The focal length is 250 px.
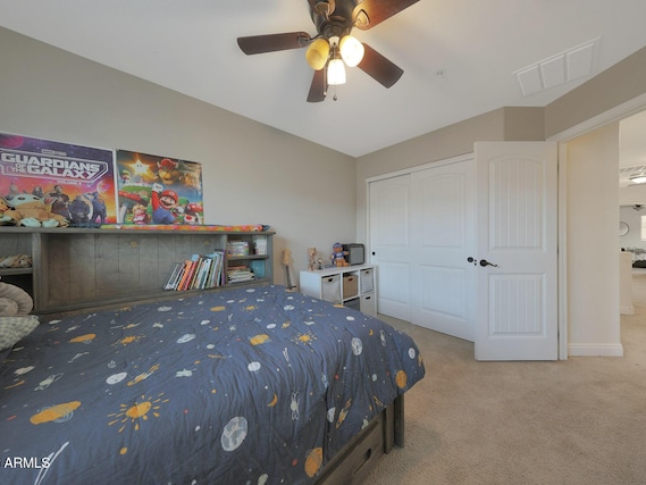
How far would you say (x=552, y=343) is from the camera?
2.11 meters

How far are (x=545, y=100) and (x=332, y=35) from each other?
210cm

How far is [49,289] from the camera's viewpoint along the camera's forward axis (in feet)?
5.31

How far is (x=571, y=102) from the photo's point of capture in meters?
1.93

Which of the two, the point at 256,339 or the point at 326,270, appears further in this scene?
the point at 326,270

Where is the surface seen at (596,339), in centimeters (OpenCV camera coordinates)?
(254, 89, 217)

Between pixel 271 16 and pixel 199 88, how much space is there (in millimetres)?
985

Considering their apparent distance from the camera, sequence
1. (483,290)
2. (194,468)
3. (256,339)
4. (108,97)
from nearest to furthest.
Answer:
(194,468) → (256,339) → (108,97) → (483,290)

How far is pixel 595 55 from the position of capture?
1558mm

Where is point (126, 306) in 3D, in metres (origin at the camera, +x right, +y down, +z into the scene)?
(-1.36, 0.44, 1.77)

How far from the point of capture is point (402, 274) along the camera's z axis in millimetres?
3226

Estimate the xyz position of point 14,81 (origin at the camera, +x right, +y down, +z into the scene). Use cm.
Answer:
(-189, -99, 158)

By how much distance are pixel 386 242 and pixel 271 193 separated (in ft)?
5.53

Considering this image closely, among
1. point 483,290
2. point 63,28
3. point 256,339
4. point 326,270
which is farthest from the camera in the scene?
point 326,270

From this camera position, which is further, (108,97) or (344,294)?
(344,294)

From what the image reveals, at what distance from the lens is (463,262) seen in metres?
2.63

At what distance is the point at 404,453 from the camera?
131 cm

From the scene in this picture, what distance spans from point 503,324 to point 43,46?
13.2 feet

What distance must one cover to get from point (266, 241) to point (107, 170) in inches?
51.0

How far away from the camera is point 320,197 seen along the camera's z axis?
10.5 ft

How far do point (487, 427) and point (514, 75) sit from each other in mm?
2438

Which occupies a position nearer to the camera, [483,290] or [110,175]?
[110,175]

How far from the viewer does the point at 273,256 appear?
2.55 m
